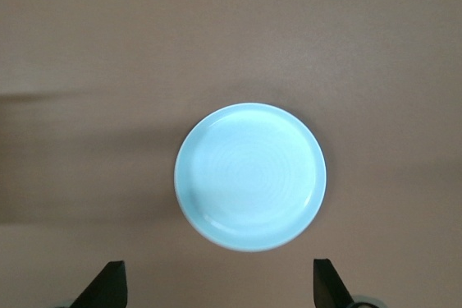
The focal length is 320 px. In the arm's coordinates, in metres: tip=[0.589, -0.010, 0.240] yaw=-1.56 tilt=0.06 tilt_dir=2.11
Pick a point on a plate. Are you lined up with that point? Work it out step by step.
Plate: pixel (250, 168)
Spot straight below the gripper: (239, 170)
Error right in the image ~ 0.013 m
Error up in the image ~ 0.002 m
Image right, in the arm's axes = (cos(yaw), sin(yaw)) = (cos(-1.56), sin(-1.56)) = (0.011, -1.000)
Image up, in the arm's axes = (-sin(yaw), cos(yaw)) = (1.000, 0.011)
Move = error right * image right + error up * image up = 0.013 * (0.011, -1.000) + 0.002 * (1.000, 0.011) = (0.002, -0.013) m
New position = tip + move = (0.589, -0.010) + (0.002, -0.013) = (0.591, -0.023) m
Distance to move = sqrt(0.002**2 + (-0.013)**2) = 0.013 m
Lined up (within 0.02 m)? 0.013 < 0.02, so yes
